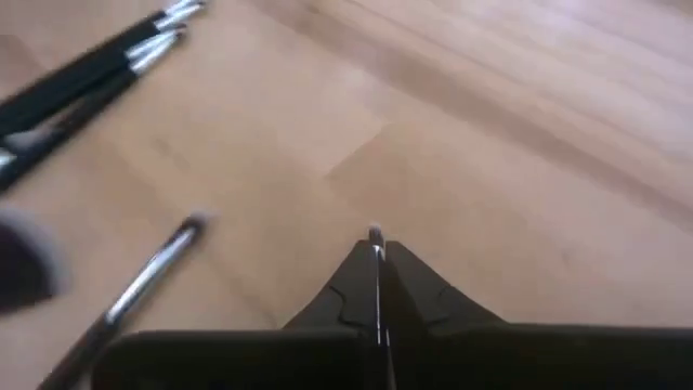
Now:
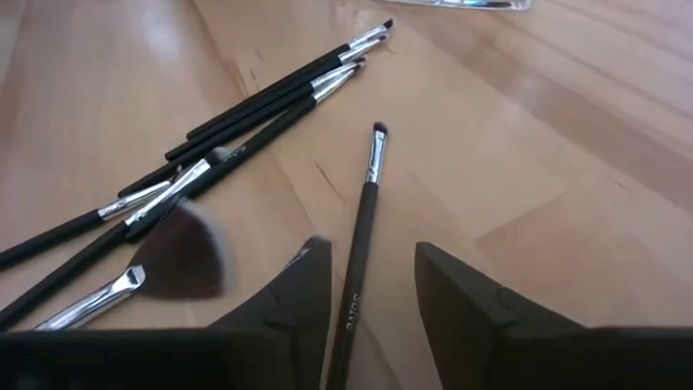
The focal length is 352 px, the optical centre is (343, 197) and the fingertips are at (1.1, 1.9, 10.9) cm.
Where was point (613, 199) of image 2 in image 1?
[428, 127]
